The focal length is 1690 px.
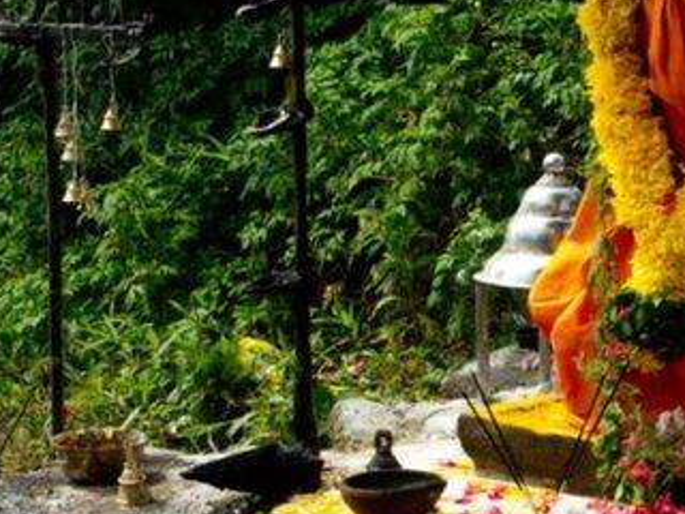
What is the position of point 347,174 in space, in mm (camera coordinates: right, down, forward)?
(30, -448, 9152)

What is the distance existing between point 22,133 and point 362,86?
9.21 feet

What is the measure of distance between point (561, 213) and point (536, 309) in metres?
0.36

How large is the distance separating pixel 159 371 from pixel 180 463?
226 cm

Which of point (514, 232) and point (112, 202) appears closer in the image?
point (514, 232)

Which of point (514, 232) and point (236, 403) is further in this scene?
point (236, 403)

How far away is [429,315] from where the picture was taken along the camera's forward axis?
337 inches

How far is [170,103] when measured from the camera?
10.6 meters

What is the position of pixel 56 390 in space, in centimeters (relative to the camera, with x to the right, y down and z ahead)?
(-103, 48, 614)

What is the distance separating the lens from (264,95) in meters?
10.6

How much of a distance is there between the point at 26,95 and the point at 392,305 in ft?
12.5

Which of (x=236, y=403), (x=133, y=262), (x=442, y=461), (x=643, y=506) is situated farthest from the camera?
(x=133, y=262)

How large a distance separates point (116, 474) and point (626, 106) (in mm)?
2218

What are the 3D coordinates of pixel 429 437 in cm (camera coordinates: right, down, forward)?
(34, 72, 670)

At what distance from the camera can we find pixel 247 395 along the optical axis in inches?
319

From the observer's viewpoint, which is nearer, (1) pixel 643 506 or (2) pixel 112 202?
(1) pixel 643 506

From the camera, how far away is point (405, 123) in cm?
896

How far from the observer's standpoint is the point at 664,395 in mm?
5121

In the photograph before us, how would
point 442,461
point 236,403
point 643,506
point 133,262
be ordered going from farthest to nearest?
point 133,262 > point 236,403 > point 442,461 > point 643,506

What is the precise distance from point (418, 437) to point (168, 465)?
134cm

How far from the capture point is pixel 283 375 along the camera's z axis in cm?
799

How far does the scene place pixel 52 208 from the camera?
19.5 ft

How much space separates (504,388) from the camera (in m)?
7.27
